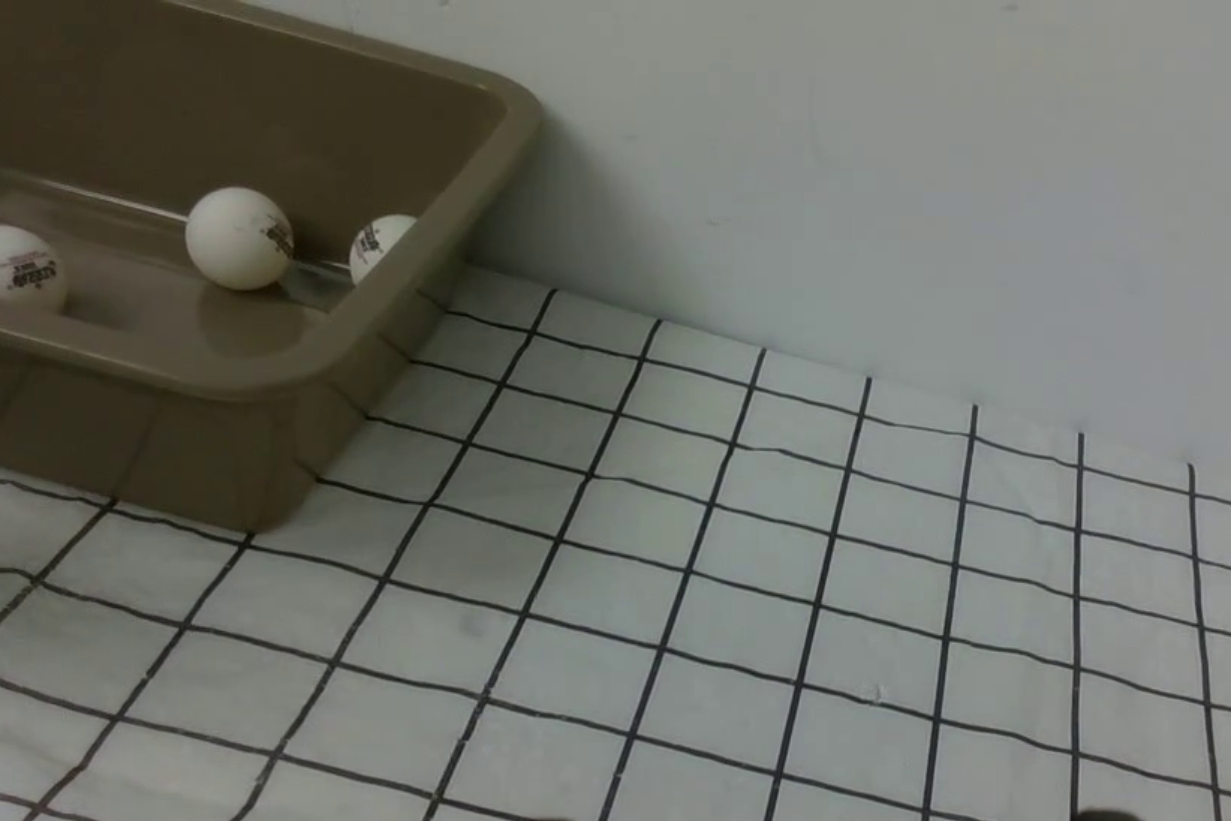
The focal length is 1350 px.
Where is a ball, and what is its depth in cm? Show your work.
Position in the image: (240, 241)
Endpoints: (240, 188), (240, 289)
Span in pixels = 289 - 188 = 101 px
Actual span ≈ 3.9 cm
Distance from the camera = focal length · actual span / span in pixels = 1350 · 3.9 / 101 = 52.1 cm
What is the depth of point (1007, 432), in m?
0.582
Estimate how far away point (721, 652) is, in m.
0.459
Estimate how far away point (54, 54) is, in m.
0.539
